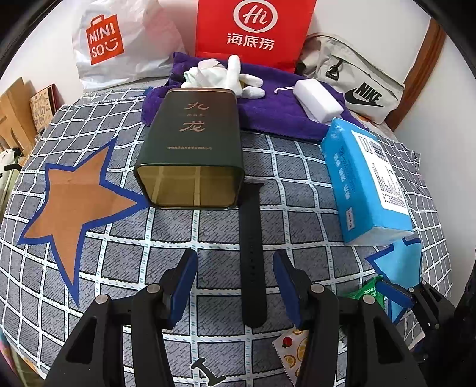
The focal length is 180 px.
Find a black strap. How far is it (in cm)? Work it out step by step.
Pixel: (252, 253)
Opposite edges: (239, 255), (263, 255)
Size in the image = 263 - 239 = 24 px
True size ≈ 2.1 cm
Depth = focal length × true size / size in the image = 180 × 2.1 / 24 = 15.8 cm
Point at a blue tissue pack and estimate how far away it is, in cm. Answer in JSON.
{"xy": [366, 181], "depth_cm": 14.6}
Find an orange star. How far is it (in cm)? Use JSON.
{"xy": [77, 202], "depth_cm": 14.2}
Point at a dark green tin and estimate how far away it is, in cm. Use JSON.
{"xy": [193, 151], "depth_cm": 11.7}
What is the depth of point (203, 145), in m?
0.120
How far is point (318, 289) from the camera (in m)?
0.074
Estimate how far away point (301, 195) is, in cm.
18.8
